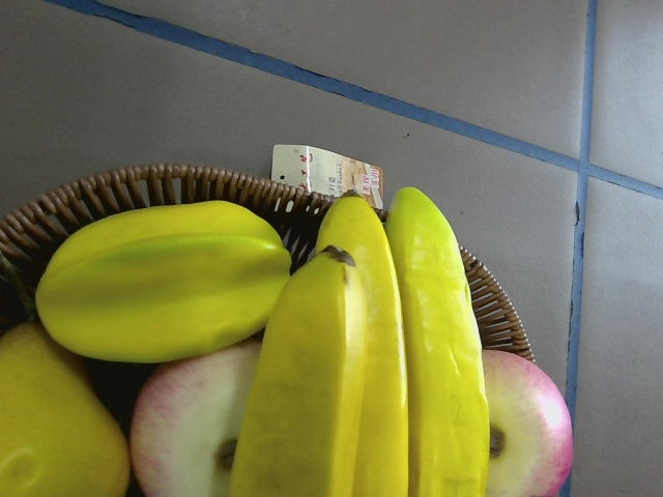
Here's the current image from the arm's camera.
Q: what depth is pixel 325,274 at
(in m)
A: 0.168m
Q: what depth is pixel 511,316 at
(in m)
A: 0.277m
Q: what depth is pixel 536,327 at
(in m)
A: 0.343m
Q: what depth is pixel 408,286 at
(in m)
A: 0.205m
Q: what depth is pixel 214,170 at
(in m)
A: 0.220m
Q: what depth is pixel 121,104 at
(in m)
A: 0.251m
